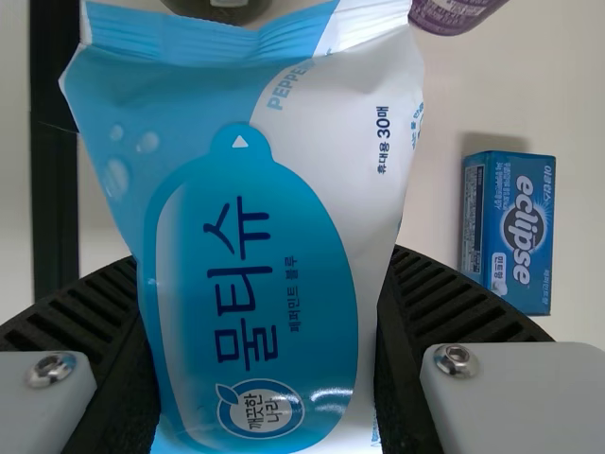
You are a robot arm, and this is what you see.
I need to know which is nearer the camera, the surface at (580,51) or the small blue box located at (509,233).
small blue box located at (509,233)

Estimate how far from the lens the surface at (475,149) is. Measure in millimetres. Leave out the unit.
191

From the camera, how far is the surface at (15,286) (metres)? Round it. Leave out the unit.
0.15

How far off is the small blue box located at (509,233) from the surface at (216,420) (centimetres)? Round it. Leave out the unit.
15

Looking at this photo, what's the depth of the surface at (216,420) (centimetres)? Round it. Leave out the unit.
8

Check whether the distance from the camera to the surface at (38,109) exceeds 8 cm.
yes

